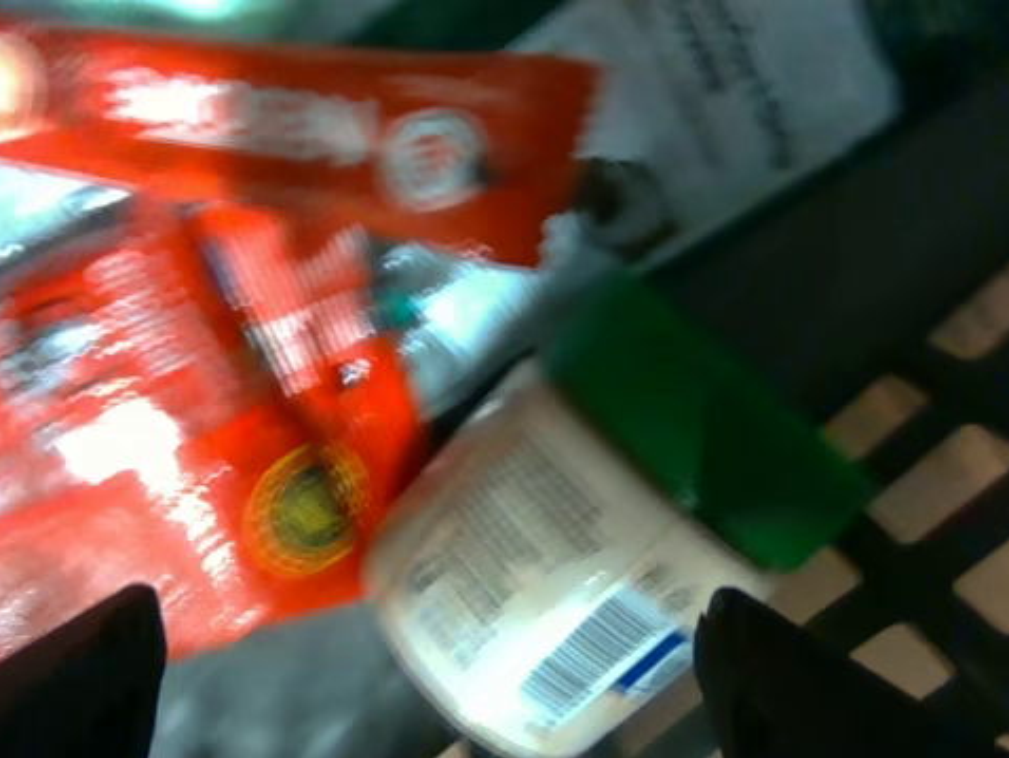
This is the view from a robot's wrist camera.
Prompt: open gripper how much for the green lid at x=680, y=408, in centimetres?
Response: 2.3

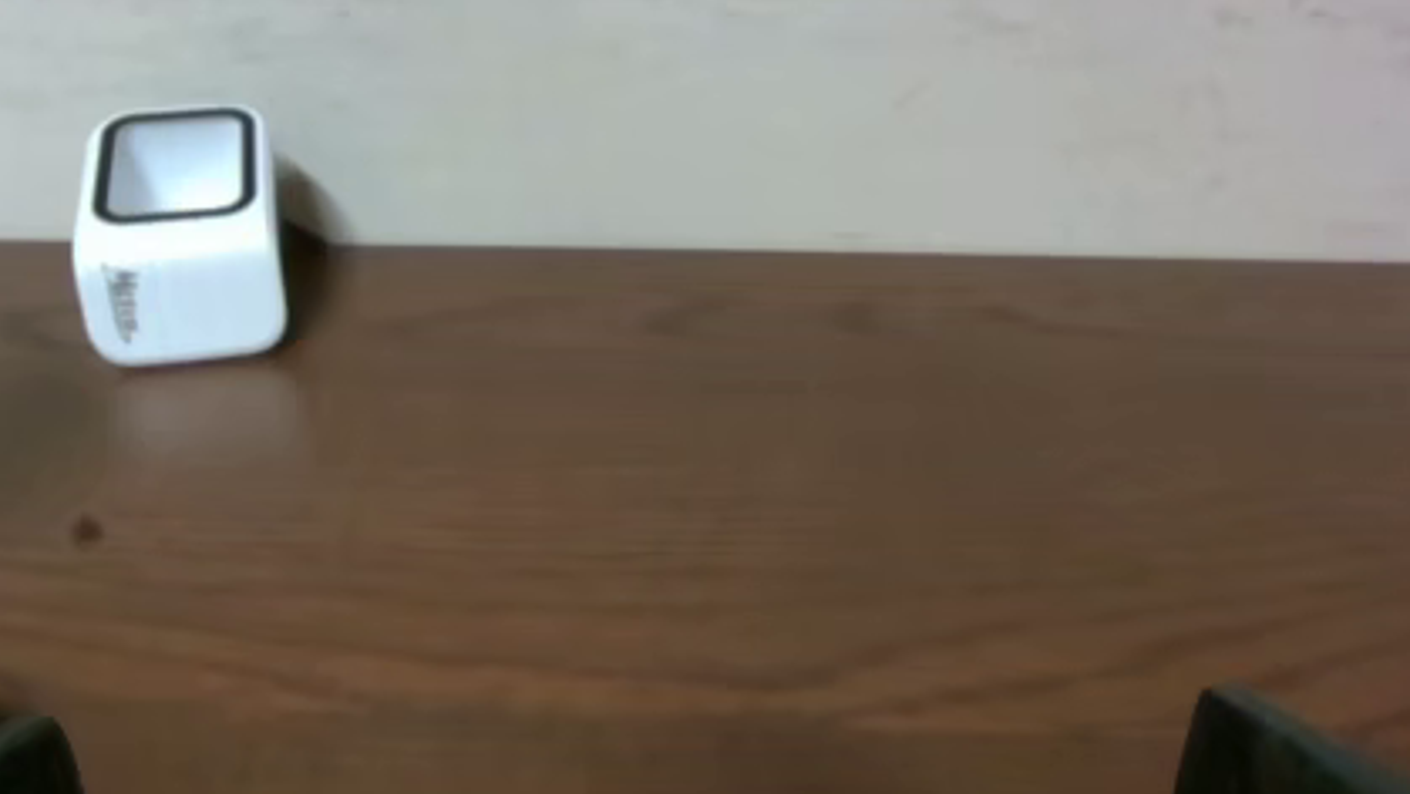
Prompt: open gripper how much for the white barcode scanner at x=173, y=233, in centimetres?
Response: 8.3

